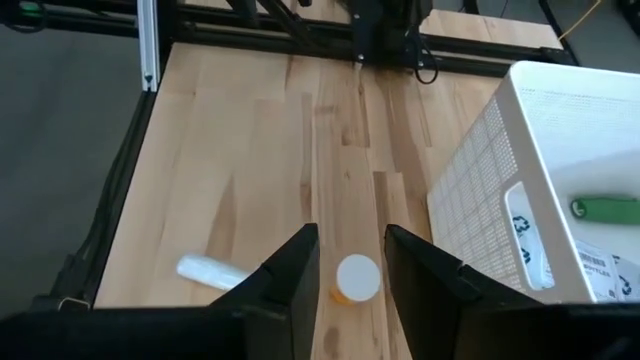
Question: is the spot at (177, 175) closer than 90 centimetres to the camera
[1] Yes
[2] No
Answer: 1

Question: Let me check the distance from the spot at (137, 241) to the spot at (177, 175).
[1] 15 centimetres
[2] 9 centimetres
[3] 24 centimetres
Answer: 2

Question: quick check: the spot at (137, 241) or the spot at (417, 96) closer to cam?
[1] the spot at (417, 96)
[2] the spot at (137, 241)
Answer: 2

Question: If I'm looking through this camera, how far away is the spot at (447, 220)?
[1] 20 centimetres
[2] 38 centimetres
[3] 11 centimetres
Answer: 2

